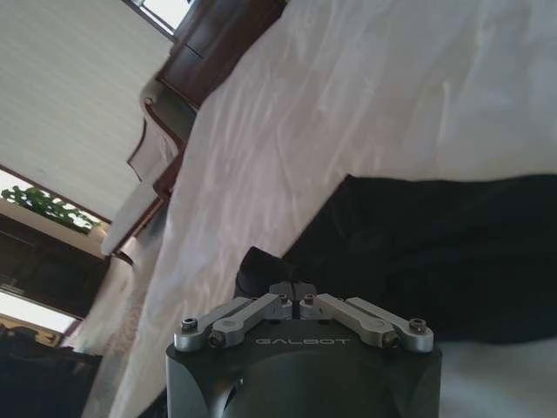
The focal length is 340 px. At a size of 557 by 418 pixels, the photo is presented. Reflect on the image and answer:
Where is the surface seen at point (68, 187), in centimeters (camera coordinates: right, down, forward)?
(-245.0, -28.9, 403.0)

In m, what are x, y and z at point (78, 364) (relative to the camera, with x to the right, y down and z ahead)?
(-1.650, 1.287, 2.855)

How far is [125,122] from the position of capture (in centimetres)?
360.9

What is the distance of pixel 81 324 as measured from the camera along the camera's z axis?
4.28m

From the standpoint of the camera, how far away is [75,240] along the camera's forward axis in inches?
189.91

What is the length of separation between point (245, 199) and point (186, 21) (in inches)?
119.25

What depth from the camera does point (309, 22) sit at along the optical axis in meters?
0.93

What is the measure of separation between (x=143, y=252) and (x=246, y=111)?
3193 mm

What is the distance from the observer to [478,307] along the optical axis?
0.21m

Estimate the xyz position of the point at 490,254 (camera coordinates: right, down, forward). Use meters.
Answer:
(0.141, 0.028, 0.221)

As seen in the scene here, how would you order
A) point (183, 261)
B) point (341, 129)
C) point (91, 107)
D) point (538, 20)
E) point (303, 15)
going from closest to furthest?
point (538, 20)
point (341, 129)
point (183, 261)
point (303, 15)
point (91, 107)

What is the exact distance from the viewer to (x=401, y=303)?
0.26 metres

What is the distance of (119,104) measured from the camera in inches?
137.58

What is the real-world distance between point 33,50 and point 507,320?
4.08 meters

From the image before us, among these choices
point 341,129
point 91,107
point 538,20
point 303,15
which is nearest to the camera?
point 538,20

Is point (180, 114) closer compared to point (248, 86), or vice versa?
point (248, 86)

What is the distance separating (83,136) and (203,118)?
9.629 feet

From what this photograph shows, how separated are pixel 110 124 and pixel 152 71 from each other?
76.5 cm

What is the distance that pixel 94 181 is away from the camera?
4014mm

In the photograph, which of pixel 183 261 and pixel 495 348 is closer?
pixel 495 348

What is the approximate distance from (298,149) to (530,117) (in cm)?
33.7

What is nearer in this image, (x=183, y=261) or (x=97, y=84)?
(x=183, y=261)

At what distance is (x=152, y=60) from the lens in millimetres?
3257
